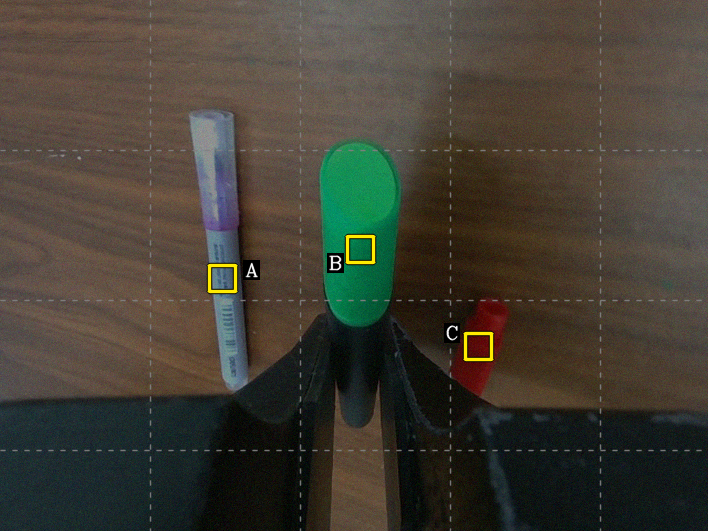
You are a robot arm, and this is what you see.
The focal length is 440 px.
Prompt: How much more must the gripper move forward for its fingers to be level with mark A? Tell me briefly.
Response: 0.020 m in the pointing direction.

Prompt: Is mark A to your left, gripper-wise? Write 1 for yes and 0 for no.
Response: 1

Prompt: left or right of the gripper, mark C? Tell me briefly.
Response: That's right.

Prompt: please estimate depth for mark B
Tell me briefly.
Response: The depth is 0.085 m.

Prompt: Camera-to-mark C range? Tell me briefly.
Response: I'd say 0.131 m.

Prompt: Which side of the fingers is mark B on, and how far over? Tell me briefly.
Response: Estimate: 0.001 m to the right.

